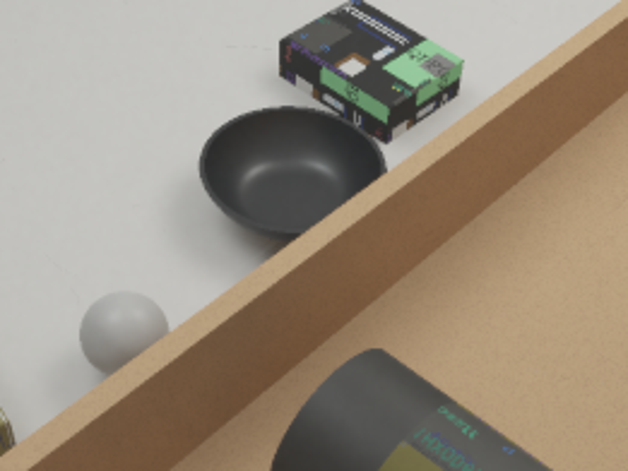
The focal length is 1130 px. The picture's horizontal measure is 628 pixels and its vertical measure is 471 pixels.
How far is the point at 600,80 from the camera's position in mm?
653

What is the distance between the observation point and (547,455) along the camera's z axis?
0.51 meters

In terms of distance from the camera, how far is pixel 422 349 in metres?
0.55

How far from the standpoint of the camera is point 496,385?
535 millimetres

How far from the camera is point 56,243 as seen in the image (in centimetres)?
59.1

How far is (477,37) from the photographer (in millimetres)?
739

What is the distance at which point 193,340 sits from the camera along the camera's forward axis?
17.88 inches
